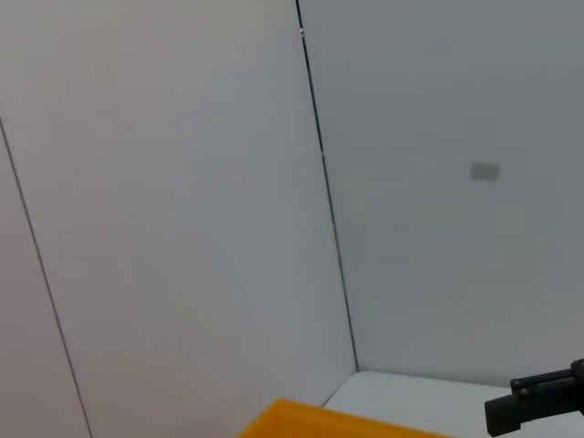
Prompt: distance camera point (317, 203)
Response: The camera is 68.7 cm from point (317, 203).

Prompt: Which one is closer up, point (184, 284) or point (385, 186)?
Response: Point (184, 284) is nearer the lens.

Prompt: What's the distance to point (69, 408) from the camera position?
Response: 42.6 cm, roughly.

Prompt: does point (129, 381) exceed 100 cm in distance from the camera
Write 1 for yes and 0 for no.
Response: 0

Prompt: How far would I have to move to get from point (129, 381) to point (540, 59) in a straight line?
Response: Straight line: 49.2 cm.

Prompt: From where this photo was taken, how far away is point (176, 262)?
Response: Depth: 50.9 cm.

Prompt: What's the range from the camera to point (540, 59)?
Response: Looks like 55.6 cm.

